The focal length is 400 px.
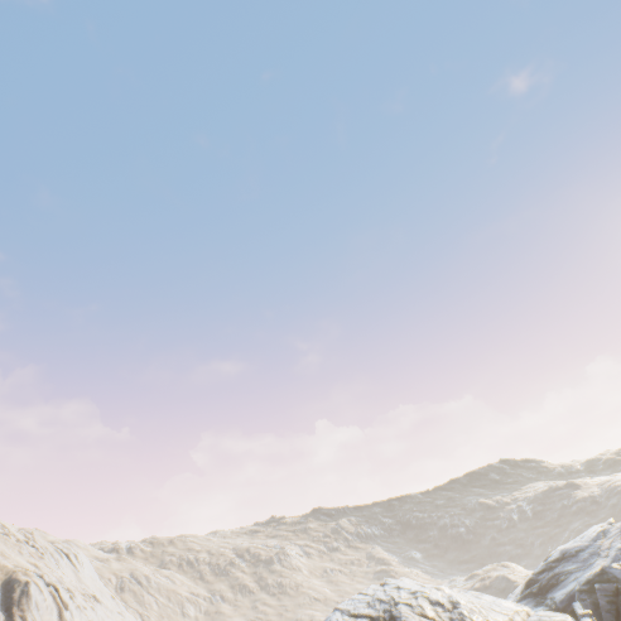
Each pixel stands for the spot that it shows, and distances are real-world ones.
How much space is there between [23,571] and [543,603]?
148 ft

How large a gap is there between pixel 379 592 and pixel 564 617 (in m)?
12.1

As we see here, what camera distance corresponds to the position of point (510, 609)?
30092 millimetres

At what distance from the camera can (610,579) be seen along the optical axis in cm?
2630

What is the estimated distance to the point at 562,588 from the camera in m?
31.7

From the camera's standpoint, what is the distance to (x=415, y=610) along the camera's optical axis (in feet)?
86.2

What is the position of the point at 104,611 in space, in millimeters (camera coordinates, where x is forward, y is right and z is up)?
(45715, -21604, -31680)

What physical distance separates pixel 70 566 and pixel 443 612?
65188mm

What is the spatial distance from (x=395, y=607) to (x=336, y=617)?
12.6 feet

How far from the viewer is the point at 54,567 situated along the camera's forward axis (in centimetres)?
4926

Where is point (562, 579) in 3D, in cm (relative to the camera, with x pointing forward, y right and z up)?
(3294, 2053, -2161)

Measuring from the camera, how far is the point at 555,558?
115ft

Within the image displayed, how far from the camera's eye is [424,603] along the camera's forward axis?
2692cm

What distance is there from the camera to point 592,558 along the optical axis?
31590 millimetres

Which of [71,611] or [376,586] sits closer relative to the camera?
[376,586]

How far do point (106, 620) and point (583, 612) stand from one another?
42.4 m

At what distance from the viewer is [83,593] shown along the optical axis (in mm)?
44013

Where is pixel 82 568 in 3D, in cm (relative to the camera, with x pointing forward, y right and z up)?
(6982, -3659, -4156)

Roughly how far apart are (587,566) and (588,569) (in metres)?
0.81
